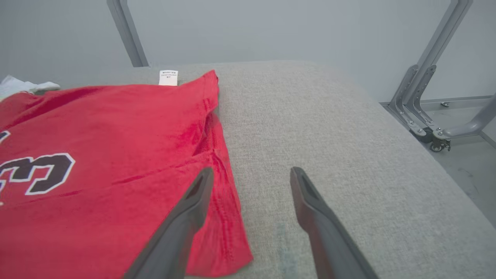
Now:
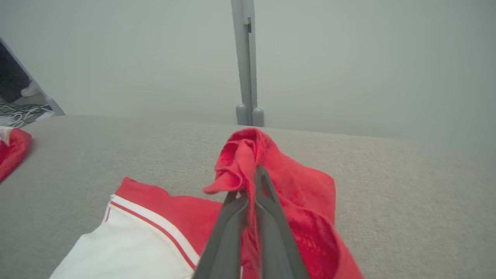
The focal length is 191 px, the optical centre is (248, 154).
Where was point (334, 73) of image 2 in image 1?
[213, 21]
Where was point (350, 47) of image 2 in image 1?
out of view
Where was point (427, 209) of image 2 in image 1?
[261, 87]
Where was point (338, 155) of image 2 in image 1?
[195, 68]
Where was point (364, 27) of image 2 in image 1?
out of view
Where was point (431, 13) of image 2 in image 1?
out of view
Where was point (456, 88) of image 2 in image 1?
[317, 25]
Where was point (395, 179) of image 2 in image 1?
[241, 75]
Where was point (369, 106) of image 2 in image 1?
[254, 53]
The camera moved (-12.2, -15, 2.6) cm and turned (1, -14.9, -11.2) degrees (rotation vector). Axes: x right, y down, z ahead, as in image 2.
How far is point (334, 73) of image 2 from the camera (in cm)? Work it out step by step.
Same point in image 1: (213, 21)
Lens distortion: small
Without the rotation = (213, 21) rotated by (-1, 14.9, 11.2) degrees = (289, 26)
Shift in y = 26 - 73 = -47 px
Pixels from centre = 26 - 154 = -128 px
Depth = (focal length * move down - pixels from centre * move ahead) / shift = (191 * (-15) - (-128) * 2.6) / (-47) = (-2865 - (-332.8)) / (-47) = -2532.2 / (-47) = 53.9 cm
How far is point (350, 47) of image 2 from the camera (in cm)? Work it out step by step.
Same point in image 1: out of view, so can't triangulate
Estimated depth: about 47.9 cm
